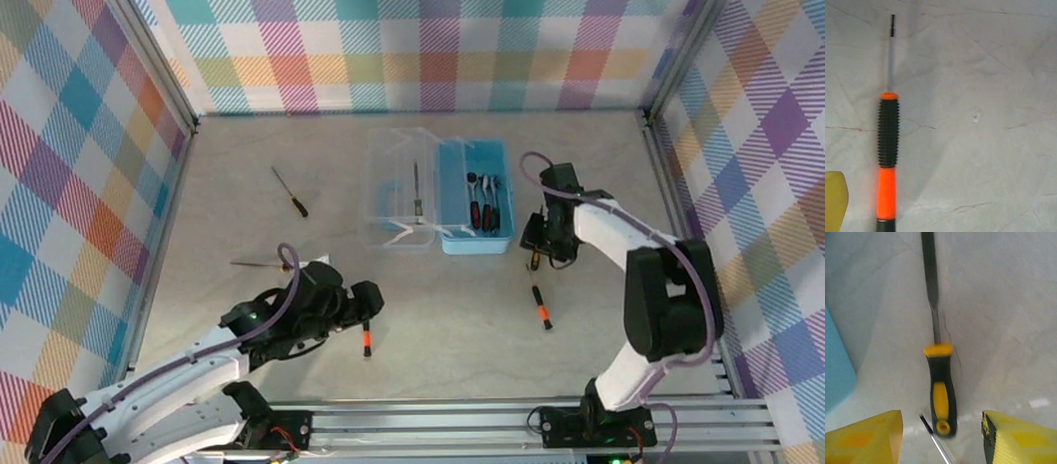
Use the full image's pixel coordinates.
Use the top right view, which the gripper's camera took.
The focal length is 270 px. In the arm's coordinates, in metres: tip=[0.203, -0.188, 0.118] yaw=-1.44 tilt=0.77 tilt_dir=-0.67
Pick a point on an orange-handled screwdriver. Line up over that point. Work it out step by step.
Orange-handled screwdriver: pixel (887, 166)
Spot straight below the gripper: (880, 148)
Error right in the image ≈ 0.004 m
Error up in the image ≈ -0.012 m
Image right, in the arm's axes = (cos(yaw), sin(yaw)) = (cos(-1.44), sin(-1.44)) = (0.130, -0.991)
Image up, in the arm's axes = (-sin(yaw), cos(yaw)) = (0.991, 0.130)
Move = error right × image right + error up × image up = 0.004 × (0.130, -0.991) + (-0.012) × (0.991, 0.130) = (-0.011, -0.006) m
Goal = tip + move = (0.203, -0.188) + (-0.011, -0.006) = (0.192, -0.194) m
Distance to move = √((-0.011)² + (-0.006)²) = 0.013 m
Lined up to begin with (within 0.02 m)? 0.013 < 0.02, so yes
